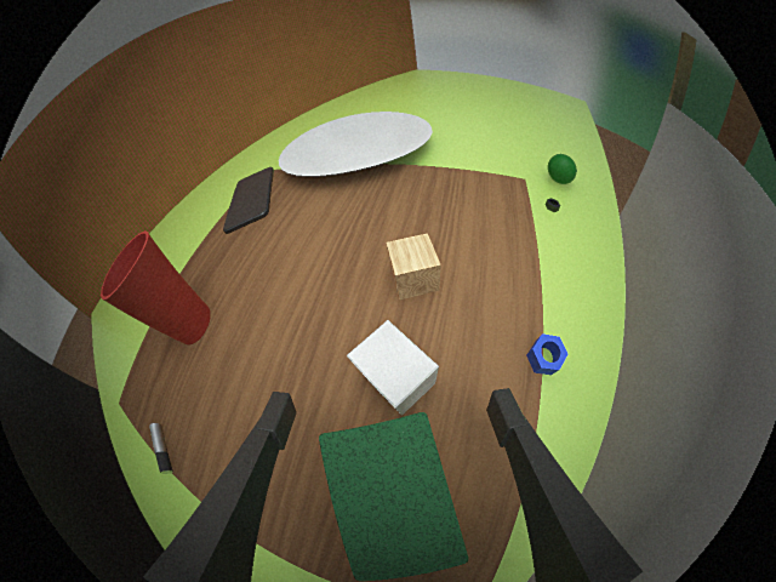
how do i move the hand so it points straight at the ball at pixel 561,169, left/right and up/down
Give it in cm. You point straight at the ball at pixel 561,169 after moving 22.0 cm to the right and 14.5 cm up.
For alignment with the block at pixel 414,266, what lateral step should the arm take (cm)? Relative to the jaws, the side-to-side position of the block at pixel 414,266 is 1.7 cm to the right.
The nut at pixel 552,205 - right of the hand or not? Answer yes or no. yes
left or right to line up w/ the cup at pixel 155,291? To bring the tool in line with the cup at pixel 155,291, nudge it left.
Does the nut at pixel 553,348 lie on the left-hand or right-hand side of the gripper? The side of the gripper that the nut at pixel 553,348 is on is the right.
Before approaching the sponge at pixel 392,500, how far must I move horizontally and vertically to be lined up (cm)? Getting the TCP in line with the sponge at pixel 392,500 takes 0.1 cm to the right and 4.6 cm down.
